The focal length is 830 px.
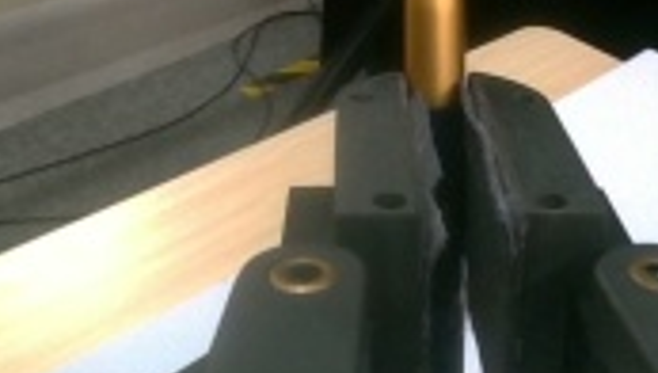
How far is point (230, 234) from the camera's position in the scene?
46.1 centimetres

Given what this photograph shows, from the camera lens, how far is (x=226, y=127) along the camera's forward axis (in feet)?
5.627

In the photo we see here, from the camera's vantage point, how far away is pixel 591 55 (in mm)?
646

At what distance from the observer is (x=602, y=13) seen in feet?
4.262

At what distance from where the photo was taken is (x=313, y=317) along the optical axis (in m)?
0.067

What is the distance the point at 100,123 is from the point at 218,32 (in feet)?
1.487

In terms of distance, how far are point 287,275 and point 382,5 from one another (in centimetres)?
147.3

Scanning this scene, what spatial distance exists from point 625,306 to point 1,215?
1.511 metres

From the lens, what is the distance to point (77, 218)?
57.70 inches

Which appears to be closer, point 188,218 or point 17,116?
point 188,218

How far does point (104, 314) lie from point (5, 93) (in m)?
1.409

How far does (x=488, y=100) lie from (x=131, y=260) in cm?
36.8

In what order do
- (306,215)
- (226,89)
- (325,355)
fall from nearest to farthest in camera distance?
(325,355) < (306,215) < (226,89)

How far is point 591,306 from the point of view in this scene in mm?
73

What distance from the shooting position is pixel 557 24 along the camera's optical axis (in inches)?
54.54

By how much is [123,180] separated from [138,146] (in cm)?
10.9

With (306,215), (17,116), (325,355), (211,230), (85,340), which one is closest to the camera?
(325,355)

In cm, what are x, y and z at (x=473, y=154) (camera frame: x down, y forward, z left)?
(-0.4, 9.4, -1.6)

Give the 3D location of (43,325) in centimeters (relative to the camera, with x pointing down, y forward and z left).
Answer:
(6.5, 40.6, 13.5)

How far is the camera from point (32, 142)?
162.1 centimetres

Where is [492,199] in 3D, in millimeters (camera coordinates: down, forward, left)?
(1, 83, -16)

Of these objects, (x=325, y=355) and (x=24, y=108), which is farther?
(x=24, y=108)

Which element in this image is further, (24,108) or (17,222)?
(24,108)
